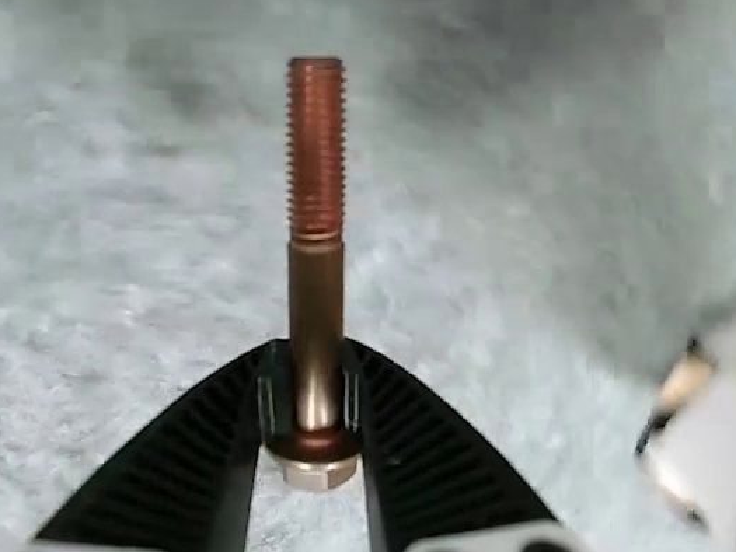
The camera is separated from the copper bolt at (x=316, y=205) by 0.110m.
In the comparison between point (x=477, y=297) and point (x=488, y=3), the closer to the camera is point (x=488, y=3).
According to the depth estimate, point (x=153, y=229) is 0.184m from the camera.
